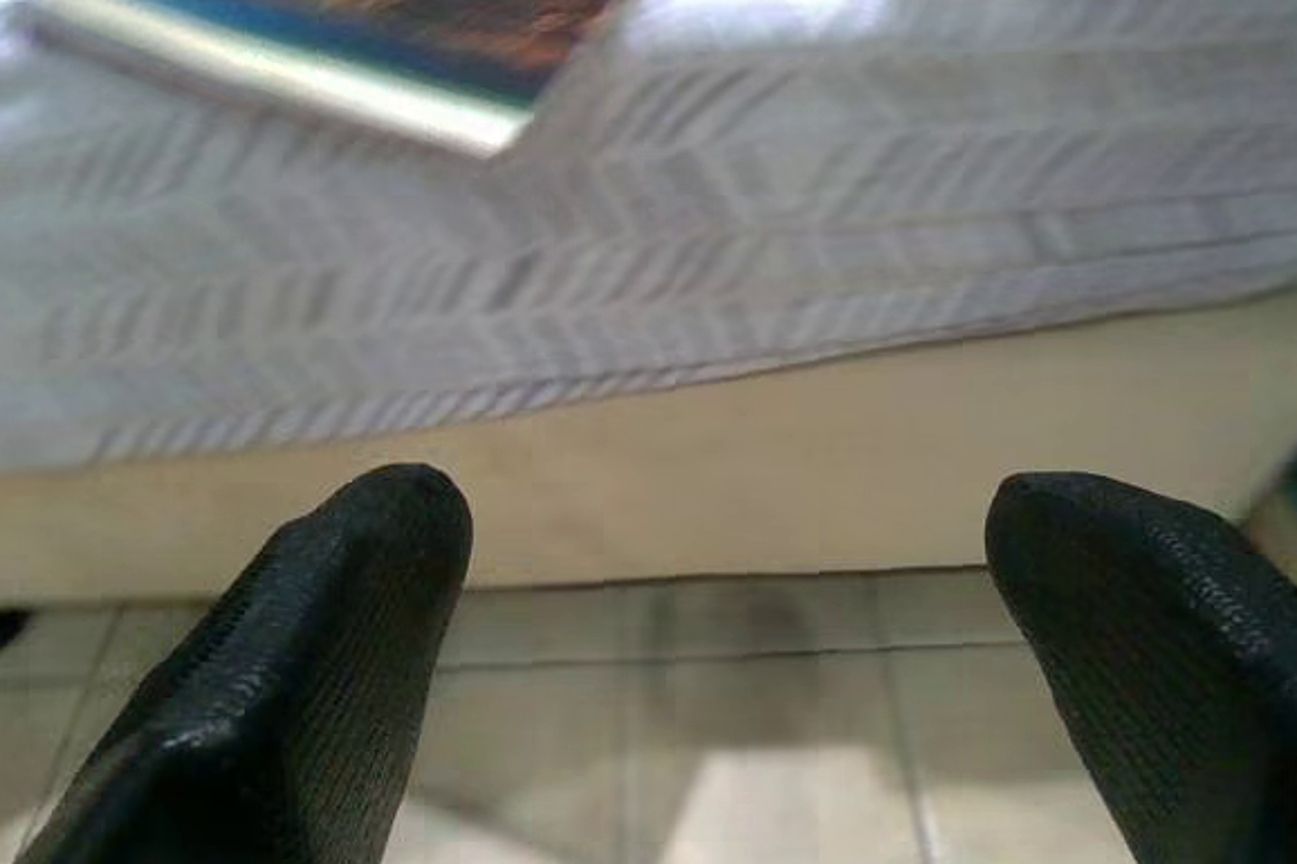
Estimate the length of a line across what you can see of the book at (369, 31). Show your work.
Physical span ~ 20.0 cm
Edge pixels: (43, 31), (584, 31)
Apparent span = 584 - 43 = 541 px
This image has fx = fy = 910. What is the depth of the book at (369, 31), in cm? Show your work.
Depth = focal length * physical span / apparent span = 910 * 20.0 / 541 = 33.6 cm
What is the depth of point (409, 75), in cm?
29.7
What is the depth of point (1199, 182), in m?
0.378
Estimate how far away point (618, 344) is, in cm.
41.5
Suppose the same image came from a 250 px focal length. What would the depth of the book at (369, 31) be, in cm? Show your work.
Depth = focal length * physical span / apparent span = 250 * 20.0 / 541 = 9.2 cm
